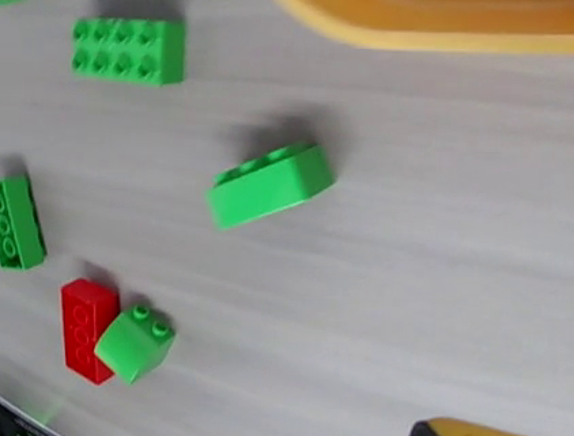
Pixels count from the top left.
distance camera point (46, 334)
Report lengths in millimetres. 401
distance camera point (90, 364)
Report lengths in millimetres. 350
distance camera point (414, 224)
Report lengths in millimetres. 248
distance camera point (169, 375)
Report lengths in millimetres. 348
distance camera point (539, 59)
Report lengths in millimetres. 204
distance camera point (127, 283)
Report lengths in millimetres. 342
